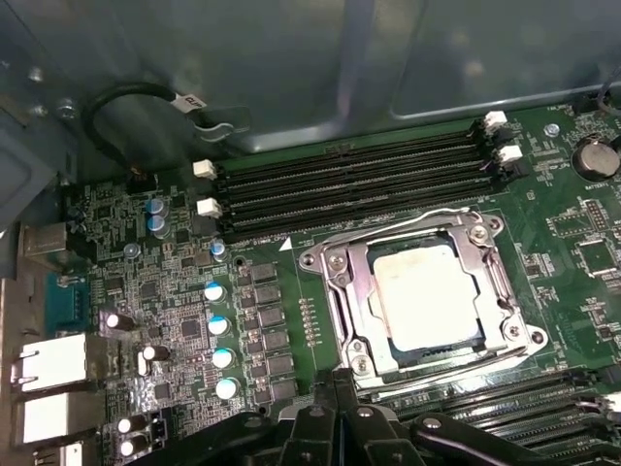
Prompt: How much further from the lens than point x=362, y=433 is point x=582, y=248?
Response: Around 9.0 centimeters, I think.

